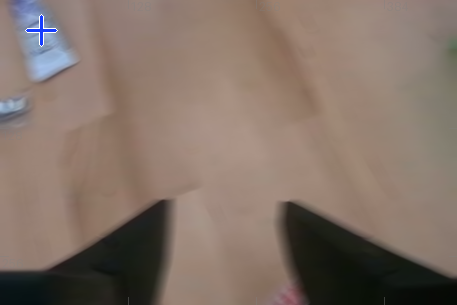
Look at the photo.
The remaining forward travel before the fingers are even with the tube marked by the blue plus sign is 18.2 centimeters.
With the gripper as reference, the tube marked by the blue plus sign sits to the left.
